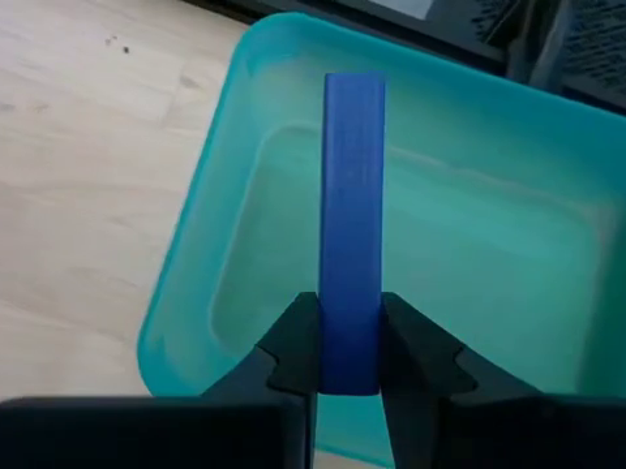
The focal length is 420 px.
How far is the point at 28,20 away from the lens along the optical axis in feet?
0.635

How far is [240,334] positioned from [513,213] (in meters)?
0.139

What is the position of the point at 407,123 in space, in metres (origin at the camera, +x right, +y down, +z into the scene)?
(0.043, -0.051, 0.193)

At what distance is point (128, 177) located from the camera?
18.8cm

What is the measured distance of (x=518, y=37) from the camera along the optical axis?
0.192m

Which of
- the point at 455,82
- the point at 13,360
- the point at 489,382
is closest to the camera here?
the point at 489,382

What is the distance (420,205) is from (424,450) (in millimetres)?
142

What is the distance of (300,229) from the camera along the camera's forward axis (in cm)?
19.2

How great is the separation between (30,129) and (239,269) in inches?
4.46

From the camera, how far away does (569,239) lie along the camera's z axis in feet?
0.664

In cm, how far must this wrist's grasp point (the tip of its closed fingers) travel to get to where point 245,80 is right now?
8.5

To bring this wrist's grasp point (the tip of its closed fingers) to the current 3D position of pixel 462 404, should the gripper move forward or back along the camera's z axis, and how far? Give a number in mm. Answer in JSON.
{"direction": "back", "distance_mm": 53}

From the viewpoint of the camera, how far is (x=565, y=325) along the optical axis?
7.74 inches

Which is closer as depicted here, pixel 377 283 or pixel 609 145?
pixel 377 283

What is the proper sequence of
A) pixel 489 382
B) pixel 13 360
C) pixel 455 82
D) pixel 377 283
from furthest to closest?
pixel 13 360 → pixel 455 82 → pixel 377 283 → pixel 489 382

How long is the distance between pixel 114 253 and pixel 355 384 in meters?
0.134

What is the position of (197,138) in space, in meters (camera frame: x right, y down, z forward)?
(-0.053, -0.044, 0.192)

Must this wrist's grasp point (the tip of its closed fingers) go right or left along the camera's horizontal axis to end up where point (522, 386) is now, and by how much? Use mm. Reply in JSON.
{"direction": "right", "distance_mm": 21}

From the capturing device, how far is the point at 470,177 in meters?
0.202

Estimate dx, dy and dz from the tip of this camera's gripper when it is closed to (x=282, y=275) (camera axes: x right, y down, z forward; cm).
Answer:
(-2.3, -0.1, 7.9)

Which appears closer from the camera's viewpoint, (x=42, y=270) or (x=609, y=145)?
(x=609, y=145)

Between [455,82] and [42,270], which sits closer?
[455,82]

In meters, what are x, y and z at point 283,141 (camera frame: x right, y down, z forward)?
(-0.014, -0.043, 0.197)

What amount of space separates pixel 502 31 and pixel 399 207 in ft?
0.329

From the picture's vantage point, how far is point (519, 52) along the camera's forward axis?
0.616 ft

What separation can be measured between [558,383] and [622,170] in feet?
0.321

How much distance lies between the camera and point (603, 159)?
0.565 feet
